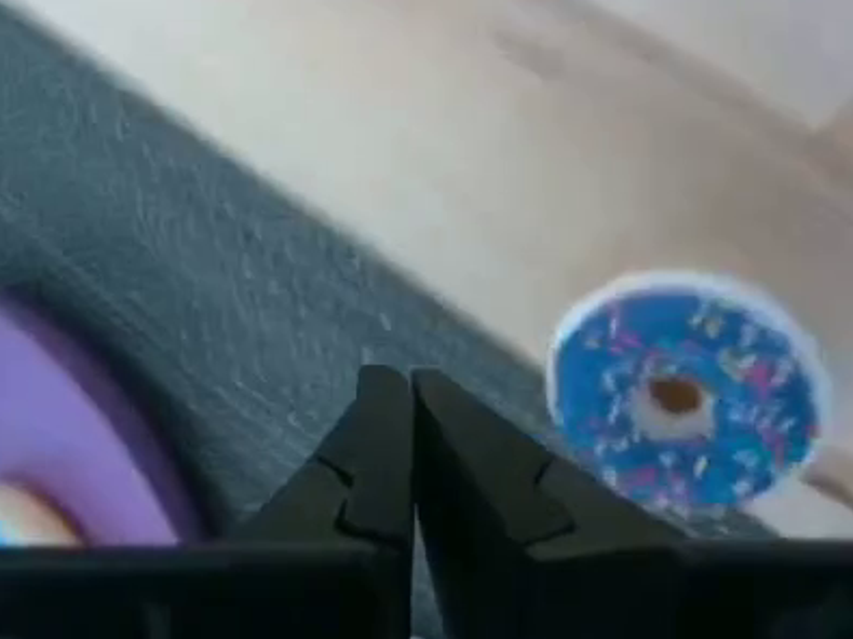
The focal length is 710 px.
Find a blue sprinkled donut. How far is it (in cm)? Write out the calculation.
Location: (687, 381)
Opposite edges: (568, 447), (800, 331)
Span in the image = √((800 - 568)² + (447 - 331)²) = 259 px
Physical span ≈ 5.0 cm
Distance = focal length × physical span / span in the image = 710 × 5.0 / 259 = 13.7 cm
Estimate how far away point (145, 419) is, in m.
0.250
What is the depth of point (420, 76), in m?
0.157
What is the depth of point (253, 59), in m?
0.178
